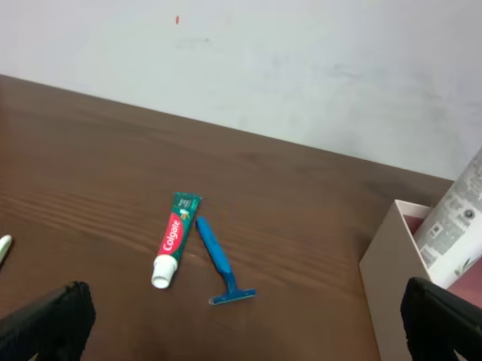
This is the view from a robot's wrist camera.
What lateral offset do the fingertips have to make up to be aligned with the toothpaste tube at (x=187, y=200)? Round it. Write numbers in words. left: six centimetres
How far forward of the tool tip is the toothpaste tube at (x=187, y=200), along the tool axis? Round it. Write numbers in words. twenty-seven centimetres
How far is the blue razor from my fingertips? Round it. Write numbers in words. twenty-one centimetres
